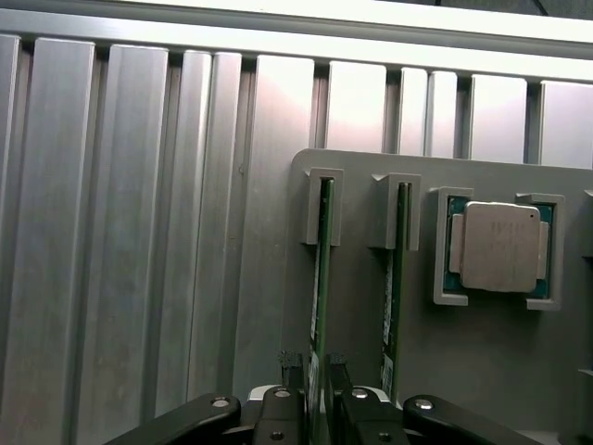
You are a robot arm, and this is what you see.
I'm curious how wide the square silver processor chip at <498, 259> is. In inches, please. roughly 1.5 inches
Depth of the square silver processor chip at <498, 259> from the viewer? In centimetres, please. roughly 17.6 centimetres
